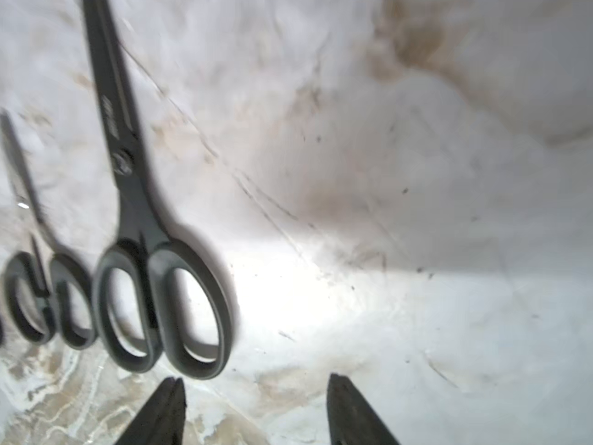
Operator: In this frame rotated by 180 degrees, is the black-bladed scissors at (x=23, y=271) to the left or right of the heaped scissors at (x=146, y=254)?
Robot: Right.
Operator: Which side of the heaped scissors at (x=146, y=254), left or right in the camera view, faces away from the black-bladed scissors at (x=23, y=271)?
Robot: Right.
